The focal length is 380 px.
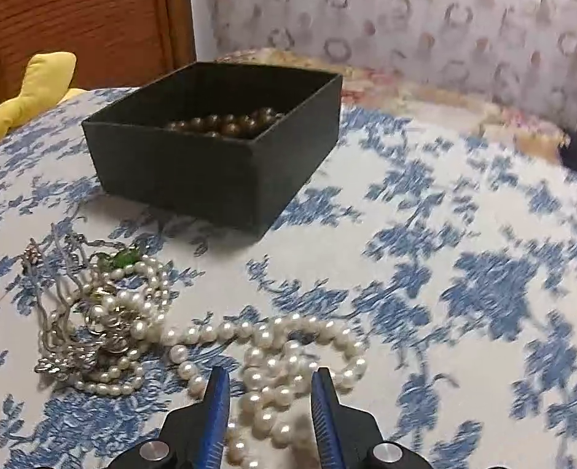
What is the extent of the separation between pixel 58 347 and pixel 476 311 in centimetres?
19.9

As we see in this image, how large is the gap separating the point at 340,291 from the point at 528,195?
181 mm

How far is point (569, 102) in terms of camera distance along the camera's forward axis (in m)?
1.532

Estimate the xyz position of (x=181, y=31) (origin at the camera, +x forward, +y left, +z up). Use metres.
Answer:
(1.350, 0.418, 0.847)

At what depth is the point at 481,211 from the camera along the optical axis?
226 millimetres

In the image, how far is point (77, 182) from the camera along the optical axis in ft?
0.859

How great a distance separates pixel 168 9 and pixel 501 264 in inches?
56.85

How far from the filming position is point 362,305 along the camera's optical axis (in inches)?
6.67

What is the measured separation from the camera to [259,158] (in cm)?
17.5

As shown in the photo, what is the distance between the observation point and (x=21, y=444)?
0.366 ft

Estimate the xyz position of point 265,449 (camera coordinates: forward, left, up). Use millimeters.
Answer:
(120, 8, -76)

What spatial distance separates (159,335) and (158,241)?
0.230ft

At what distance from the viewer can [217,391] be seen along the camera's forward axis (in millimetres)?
98

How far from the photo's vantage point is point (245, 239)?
20.5cm

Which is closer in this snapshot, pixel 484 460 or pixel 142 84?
pixel 484 460

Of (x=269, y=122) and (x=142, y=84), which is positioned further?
(x=142, y=84)

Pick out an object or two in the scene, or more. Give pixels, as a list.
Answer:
- white pearl necklace (272, 394)

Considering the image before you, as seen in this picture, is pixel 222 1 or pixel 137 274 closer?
pixel 137 274
